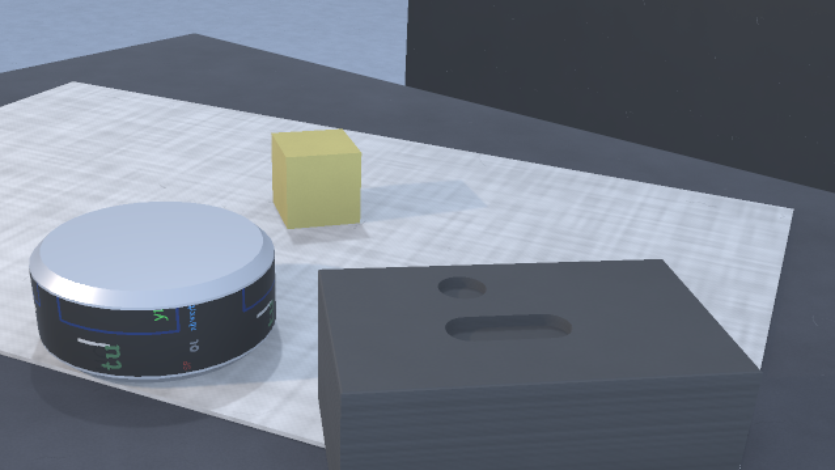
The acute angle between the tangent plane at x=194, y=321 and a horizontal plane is 90°.
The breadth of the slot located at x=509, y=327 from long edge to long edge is 0.6 in.
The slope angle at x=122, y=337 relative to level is 90°.
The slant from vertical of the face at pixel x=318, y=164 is 0°.
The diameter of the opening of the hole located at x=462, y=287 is 0.6 in.
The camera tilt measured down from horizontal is 24°.
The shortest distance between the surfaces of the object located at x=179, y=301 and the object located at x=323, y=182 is 2.4 in.
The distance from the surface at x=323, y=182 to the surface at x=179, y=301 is 5.7 in.
